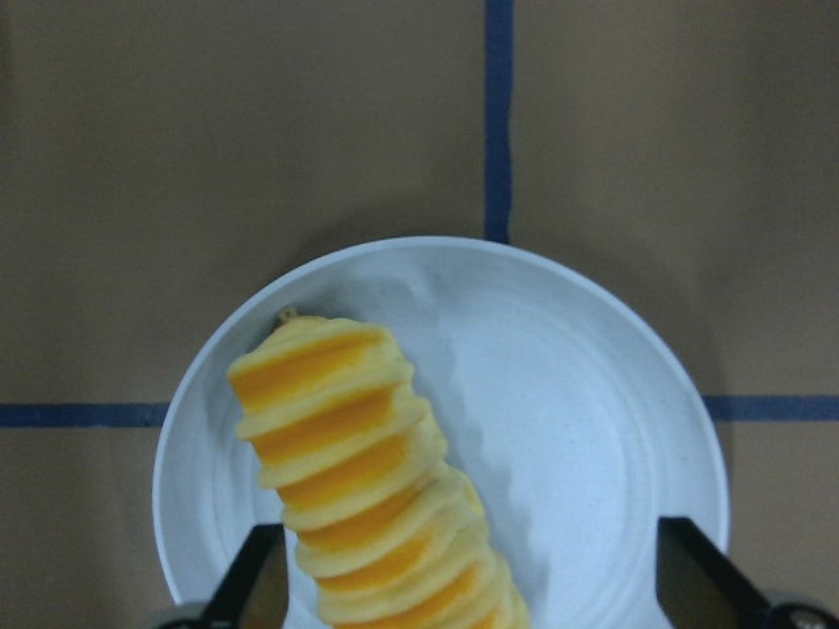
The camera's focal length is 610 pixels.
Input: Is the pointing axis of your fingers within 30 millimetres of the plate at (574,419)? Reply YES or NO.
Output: NO
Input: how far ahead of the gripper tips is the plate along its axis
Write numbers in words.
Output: Sixty-four millimetres
